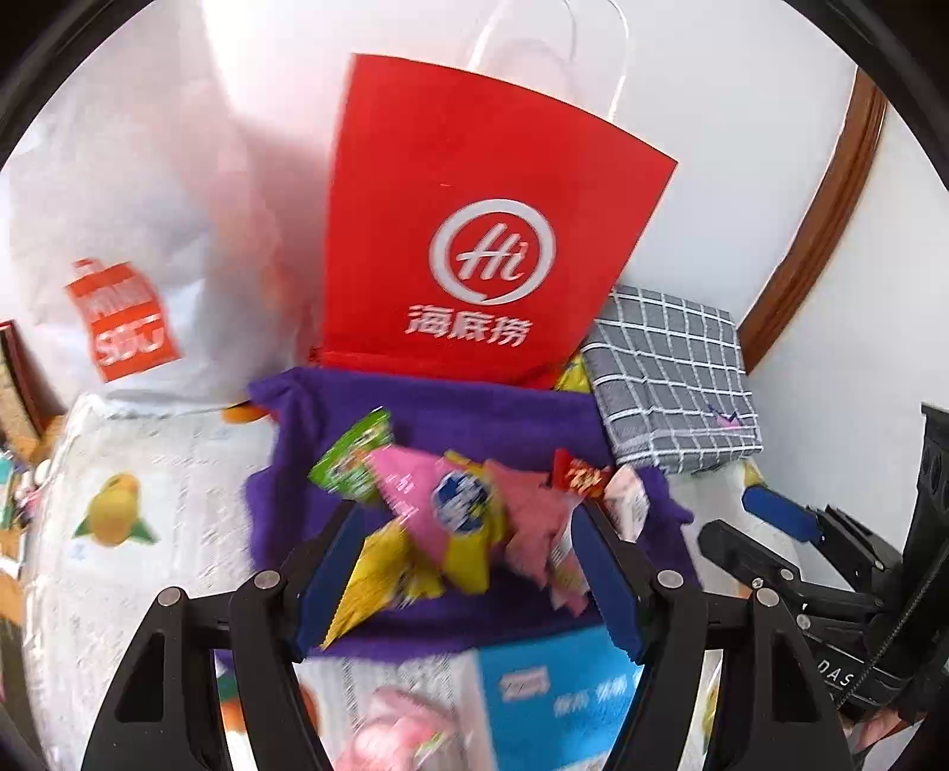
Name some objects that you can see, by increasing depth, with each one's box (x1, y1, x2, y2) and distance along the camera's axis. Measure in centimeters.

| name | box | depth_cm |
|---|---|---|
| blue box | [479, 626, 642, 771] | 14.5 |
| yellow snack bag | [321, 520, 444, 649] | 18.6 |
| pink plastic package | [485, 460, 589, 615] | 19.0 |
| pink plastic package | [367, 445, 496, 594] | 20.3 |
| pink snack bag | [367, 445, 461, 565] | 20.5 |
| red paper bag | [321, 55, 676, 388] | 21.2 |
| green snack bag | [308, 407, 394, 503] | 23.8 |
| red snack packet | [551, 448, 613, 499] | 30.0 |
| purple fabric basket | [246, 368, 698, 662] | 33.7 |
| yellow snack bag | [554, 352, 591, 394] | 36.1 |
| gray checkered box | [581, 285, 762, 473] | 38.4 |

